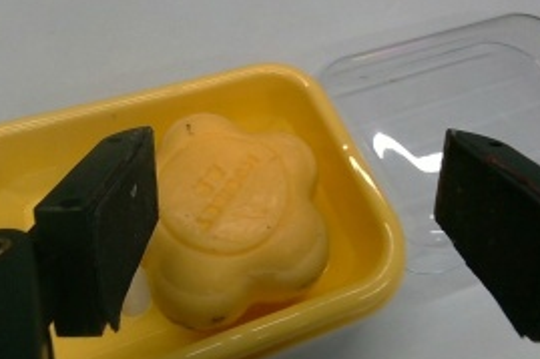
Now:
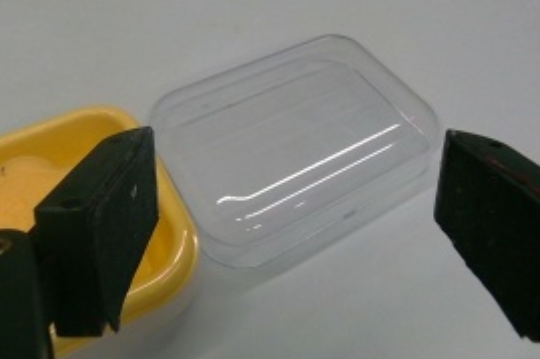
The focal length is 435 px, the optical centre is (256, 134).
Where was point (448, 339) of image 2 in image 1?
out of view
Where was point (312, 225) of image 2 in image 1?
hidden
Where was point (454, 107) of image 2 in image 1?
out of view
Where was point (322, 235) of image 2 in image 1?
hidden
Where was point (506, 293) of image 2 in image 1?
on the gripper
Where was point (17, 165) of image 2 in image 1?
[204, 124]
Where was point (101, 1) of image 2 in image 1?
out of view
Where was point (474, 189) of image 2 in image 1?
on the gripper
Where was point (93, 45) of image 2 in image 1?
out of view
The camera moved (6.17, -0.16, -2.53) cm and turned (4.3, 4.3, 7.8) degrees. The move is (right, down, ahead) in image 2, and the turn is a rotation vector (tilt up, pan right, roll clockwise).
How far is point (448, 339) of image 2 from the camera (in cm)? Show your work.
In image 1: out of view, so can't triangulate
Estimated depth ≈ 16.7 cm
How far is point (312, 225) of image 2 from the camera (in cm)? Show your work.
In image 1: hidden, so can't triangulate
Estimated depth ≈ 19.7 cm
